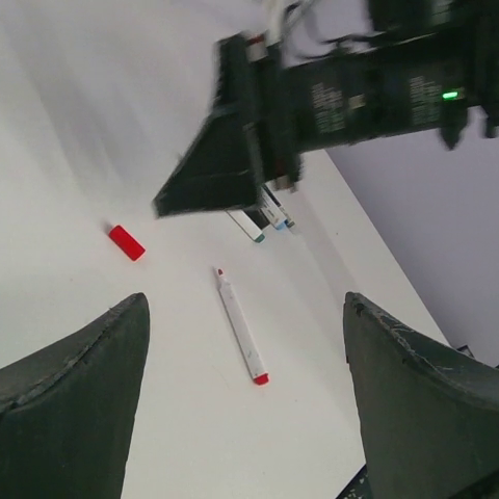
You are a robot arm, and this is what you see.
Does the white pen at (225,288) appear on the right-hand side relative to the gripper?
A) No B) Yes
Answer:
A) No
How much more must the gripper move forward for its fingers to be level with the white pen at (225,288)?
A) 725 millimetres B) 154 millimetres C) 334 millimetres
Answer:
B) 154 millimetres
